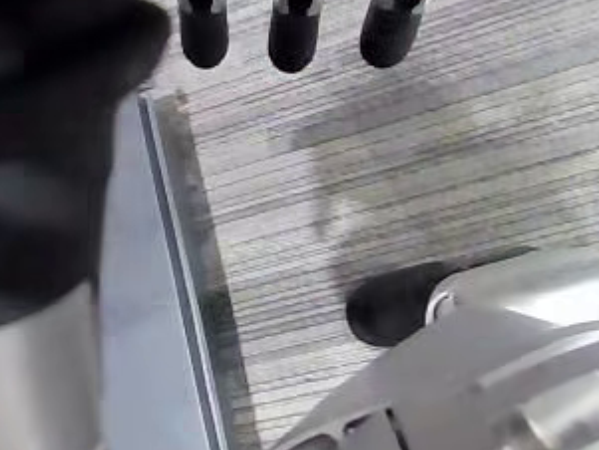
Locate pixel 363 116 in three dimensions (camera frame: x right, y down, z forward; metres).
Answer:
(0.061, -0.108, 0.605)

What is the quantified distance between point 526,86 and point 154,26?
0.586 meters

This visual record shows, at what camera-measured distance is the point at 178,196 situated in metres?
0.479

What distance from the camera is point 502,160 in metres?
0.593

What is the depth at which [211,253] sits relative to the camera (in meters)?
0.610

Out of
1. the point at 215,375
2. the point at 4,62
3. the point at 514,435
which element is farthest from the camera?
the point at 215,375

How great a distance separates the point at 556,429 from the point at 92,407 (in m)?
0.094

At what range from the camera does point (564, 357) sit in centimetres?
15.5

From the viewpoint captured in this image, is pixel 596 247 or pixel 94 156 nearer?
pixel 94 156

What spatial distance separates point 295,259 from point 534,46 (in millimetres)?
300

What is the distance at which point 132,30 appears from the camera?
0.060 metres

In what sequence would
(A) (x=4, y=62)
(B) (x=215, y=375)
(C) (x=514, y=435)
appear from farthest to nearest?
(B) (x=215, y=375) → (C) (x=514, y=435) → (A) (x=4, y=62)

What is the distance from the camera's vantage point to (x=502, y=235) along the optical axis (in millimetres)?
590

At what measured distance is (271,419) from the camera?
23.55 inches

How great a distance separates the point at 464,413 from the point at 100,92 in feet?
0.383

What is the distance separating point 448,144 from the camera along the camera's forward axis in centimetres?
59.7

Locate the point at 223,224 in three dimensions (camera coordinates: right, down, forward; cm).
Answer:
(-7.8, -0.1, 61.1)

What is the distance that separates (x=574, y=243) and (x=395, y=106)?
0.649 feet

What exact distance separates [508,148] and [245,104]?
0.826 ft

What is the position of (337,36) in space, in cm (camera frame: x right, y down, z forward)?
(3.8, -19.2, 61.2)

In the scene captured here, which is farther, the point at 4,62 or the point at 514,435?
the point at 514,435

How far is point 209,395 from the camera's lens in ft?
1.534

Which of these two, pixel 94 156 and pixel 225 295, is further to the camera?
pixel 225 295
